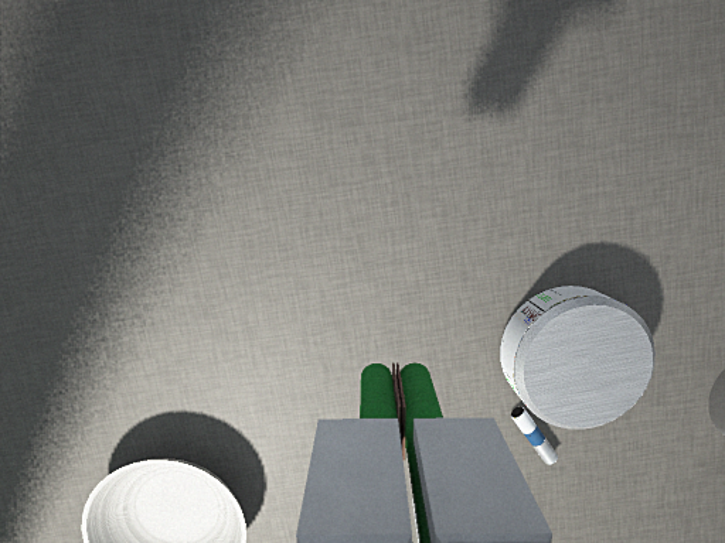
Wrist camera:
Input: Relative to the camera, is the can at (577,357) nearer than the bowl at (163,506)?
A. No
B. Yes
Output: B
Input: How far does pixel (221,108) lie from the point of view of this shot?
A. 267 mm
B. 415 mm
C. 646 mm
D. 1005 mm
Output: A
Input: depth from camera for pixel (143,180)
A. 181 mm
B. 415 mm
C. 274 mm
D. 630 mm
Output: C
